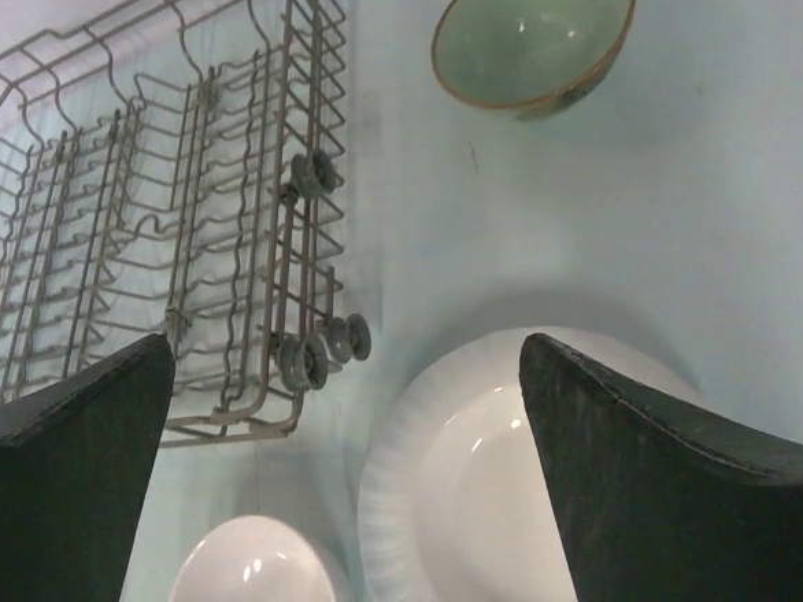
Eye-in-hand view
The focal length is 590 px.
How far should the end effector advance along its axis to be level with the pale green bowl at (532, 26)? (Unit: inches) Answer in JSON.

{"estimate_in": 11}

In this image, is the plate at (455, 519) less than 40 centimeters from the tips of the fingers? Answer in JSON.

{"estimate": true}

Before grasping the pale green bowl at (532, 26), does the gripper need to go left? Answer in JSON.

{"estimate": false}

